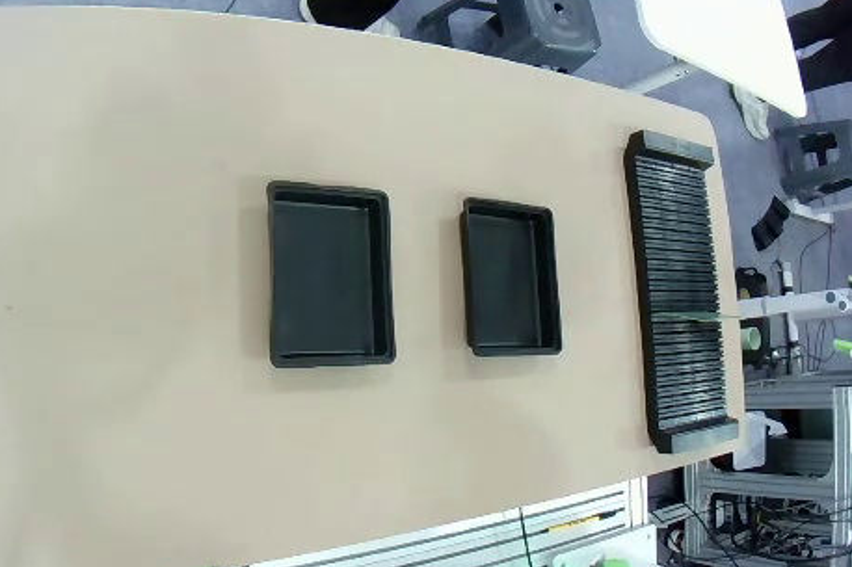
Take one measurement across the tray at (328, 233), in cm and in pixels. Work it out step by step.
True size ≈ 12.8 cm
Opposite edges: (273, 275), (390, 273)
Size in the image = √((390 - 273)² + (275 - 273)²) = 117 px
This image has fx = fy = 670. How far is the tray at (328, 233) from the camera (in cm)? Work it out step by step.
Distance = focal length · true size / size in the image = 670 · 12.8 / 117 = 73.3 cm
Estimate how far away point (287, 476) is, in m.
0.69
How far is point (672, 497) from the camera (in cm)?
225.1
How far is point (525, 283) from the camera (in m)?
0.84
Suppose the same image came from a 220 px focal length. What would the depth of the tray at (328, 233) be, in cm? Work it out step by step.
Distance = focal length · true size / size in the image = 220 · 12.8 / 117 = 24.1 cm
